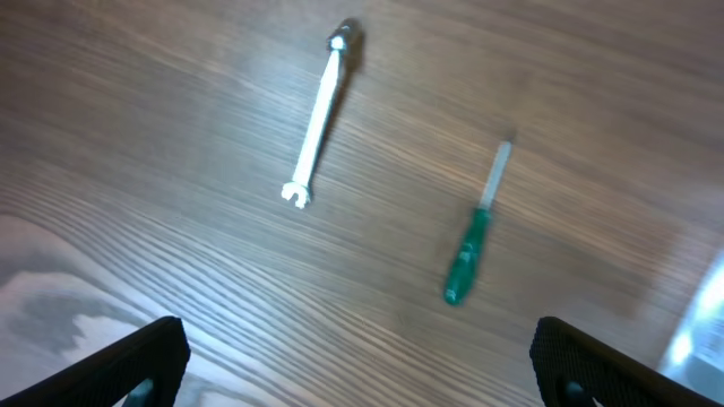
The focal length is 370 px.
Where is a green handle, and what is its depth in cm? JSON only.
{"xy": [464, 270], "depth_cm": 26.2}
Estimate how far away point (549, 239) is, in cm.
27.2
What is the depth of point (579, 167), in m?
0.268
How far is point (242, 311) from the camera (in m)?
0.297
